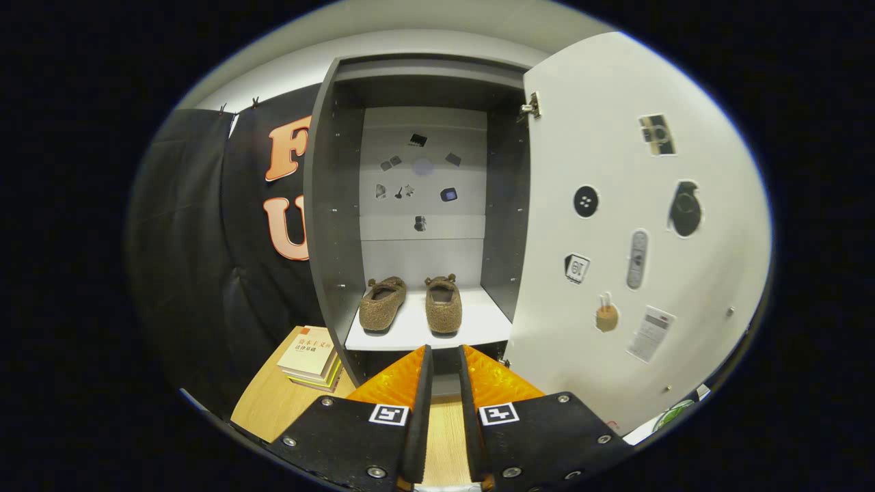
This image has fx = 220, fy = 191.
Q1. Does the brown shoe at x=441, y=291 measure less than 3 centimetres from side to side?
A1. no

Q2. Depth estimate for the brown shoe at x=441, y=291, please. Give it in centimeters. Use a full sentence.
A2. The brown shoe at x=441, y=291 has a depth from the camera of 46.9 centimetres.

